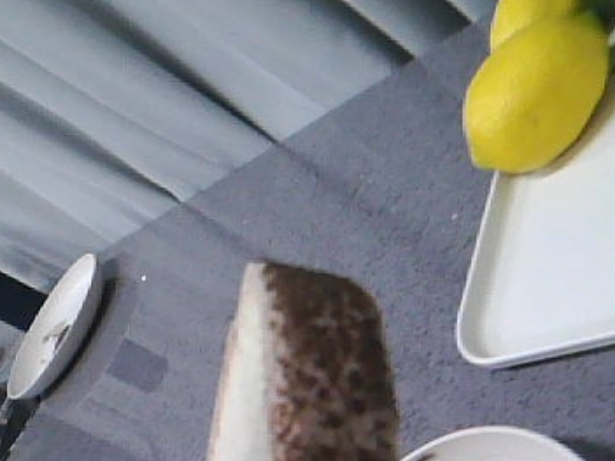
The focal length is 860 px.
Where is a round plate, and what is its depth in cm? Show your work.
Pixel: (48, 346)
Edge pixels: (17, 399), (97, 265)
Size in the image = √((97 − 17)² + (399 − 265)²) = 156 px
Actual size ≈ 20.2 cm
Depth = focal length × actual size / size in the image = 860 × 20.2 / 156 = 111.4 cm
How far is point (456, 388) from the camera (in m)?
0.434
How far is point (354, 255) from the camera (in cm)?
59.8
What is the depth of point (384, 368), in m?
0.111
